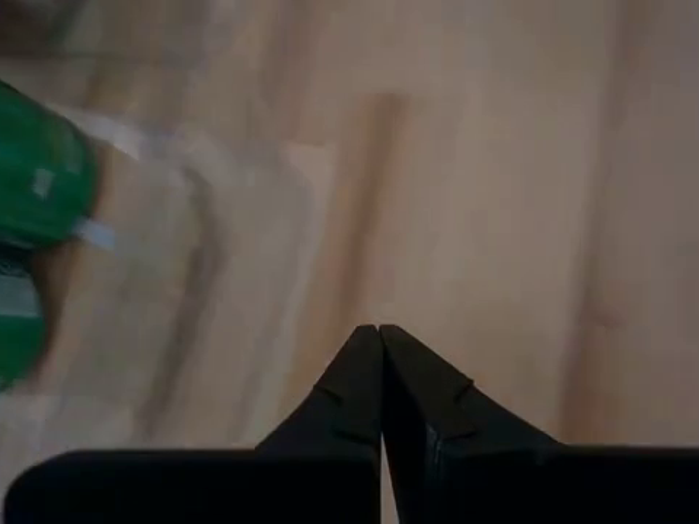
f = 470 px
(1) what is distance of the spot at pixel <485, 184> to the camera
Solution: roughly 176 millimetres
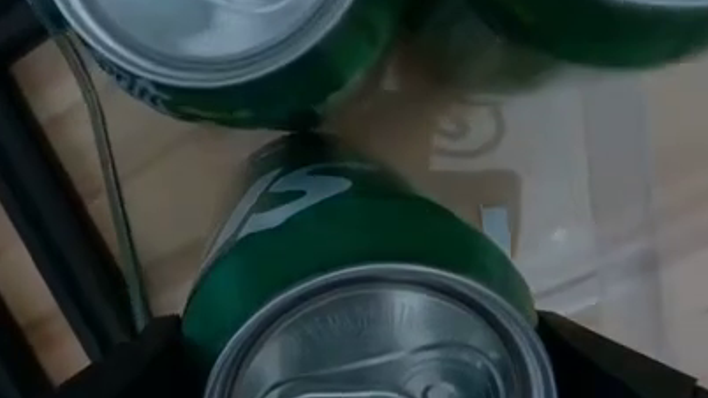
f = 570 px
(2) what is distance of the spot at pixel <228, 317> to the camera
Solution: roughly 83 millimetres
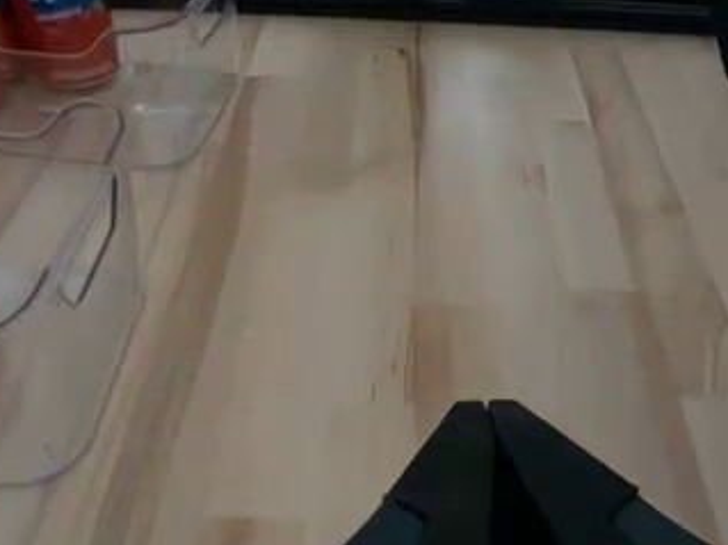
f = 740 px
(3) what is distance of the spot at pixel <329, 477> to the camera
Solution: roughly 342 millimetres
